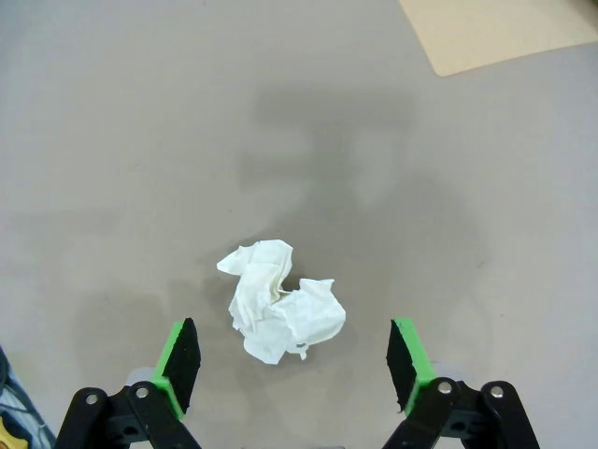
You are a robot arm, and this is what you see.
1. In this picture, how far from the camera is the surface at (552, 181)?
0.154 m.
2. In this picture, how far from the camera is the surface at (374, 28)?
0.147 m.
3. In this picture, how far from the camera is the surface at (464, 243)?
0.163 m.
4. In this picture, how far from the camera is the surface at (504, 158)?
0.154 m.
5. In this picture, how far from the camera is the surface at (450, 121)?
0.153 m.
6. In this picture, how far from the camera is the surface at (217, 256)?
0.172 m.
